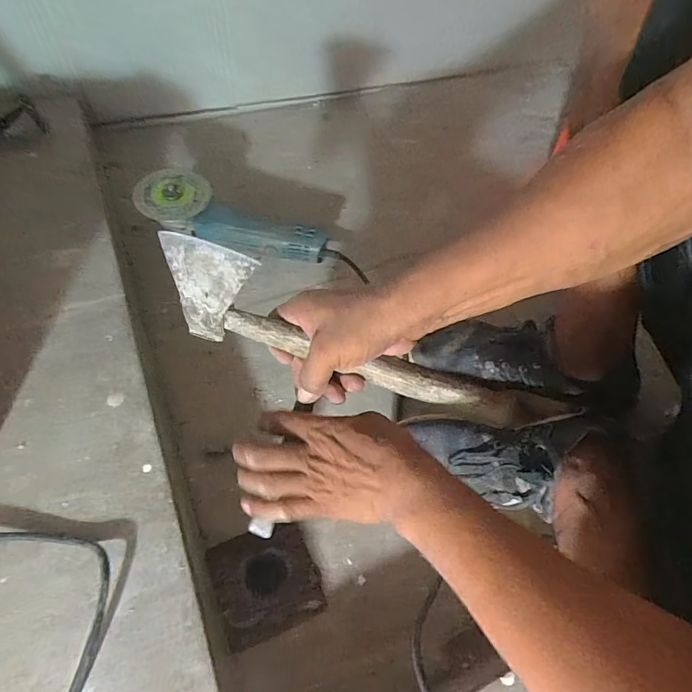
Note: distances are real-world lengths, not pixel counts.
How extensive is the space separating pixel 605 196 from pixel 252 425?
442 millimetres

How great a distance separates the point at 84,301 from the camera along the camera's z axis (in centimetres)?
53.2

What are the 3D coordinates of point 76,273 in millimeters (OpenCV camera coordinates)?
(-331, -89, 542)

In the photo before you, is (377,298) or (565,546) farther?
(565,546)

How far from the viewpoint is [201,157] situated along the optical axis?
0.781m

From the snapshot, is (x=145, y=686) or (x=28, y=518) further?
(x=28, y=518)

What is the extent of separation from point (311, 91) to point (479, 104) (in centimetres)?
37.4

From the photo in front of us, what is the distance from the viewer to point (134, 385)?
18.71 inches

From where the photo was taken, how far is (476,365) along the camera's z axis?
21.99 inches

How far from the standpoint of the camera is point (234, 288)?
14.19 inches

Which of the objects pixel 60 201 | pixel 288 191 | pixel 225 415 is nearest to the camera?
pixel 225 415

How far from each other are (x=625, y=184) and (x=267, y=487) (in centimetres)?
34.3

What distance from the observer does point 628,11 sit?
14.58 inches

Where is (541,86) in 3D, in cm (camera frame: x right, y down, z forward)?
(44.8, -59.2, 100.8)

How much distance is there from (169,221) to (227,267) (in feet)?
1.104

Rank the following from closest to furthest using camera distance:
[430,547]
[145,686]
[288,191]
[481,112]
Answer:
[430,547], [145,686], [288,191], [481,112]

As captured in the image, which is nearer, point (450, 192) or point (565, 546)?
point (565, 546)

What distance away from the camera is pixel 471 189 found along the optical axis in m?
0.815

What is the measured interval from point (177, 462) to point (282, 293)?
0.283 meters

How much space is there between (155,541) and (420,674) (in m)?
0.255

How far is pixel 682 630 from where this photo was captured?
232mm

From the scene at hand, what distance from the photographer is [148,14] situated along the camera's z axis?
2.238ft

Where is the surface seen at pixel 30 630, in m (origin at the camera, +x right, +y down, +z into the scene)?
(-0.258, 0.233, 0.361)
